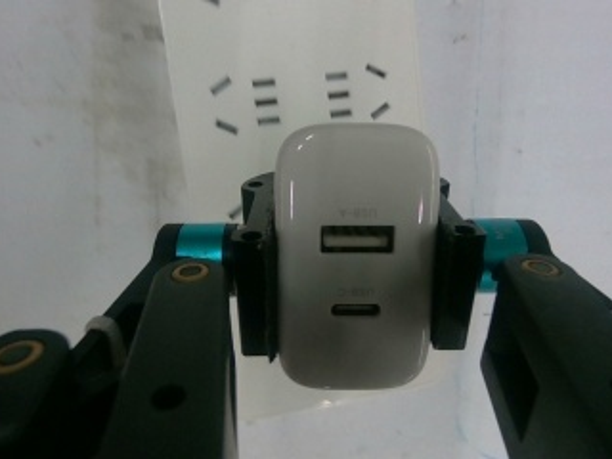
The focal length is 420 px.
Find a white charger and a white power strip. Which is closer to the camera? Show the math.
White charger: pixel (356, 178), depth ≈ 7.7 cm
White power strip: pixel (284, 65), depth ≈ 14.1 cm
Depths: 7.7 < 14.1
Closer: white charger
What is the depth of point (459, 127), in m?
0.18
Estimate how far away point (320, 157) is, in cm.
7.8
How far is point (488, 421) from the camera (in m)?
0.20
